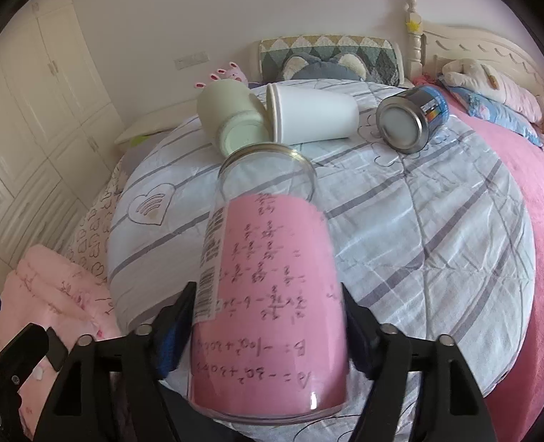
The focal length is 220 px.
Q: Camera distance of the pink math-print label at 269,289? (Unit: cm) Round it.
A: around 7 cm
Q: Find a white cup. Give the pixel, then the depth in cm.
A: 311,117, 20 cm
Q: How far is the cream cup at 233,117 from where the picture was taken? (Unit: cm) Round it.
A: around 19 cm
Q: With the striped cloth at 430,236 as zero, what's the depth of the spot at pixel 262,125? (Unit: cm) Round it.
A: around 7 cm
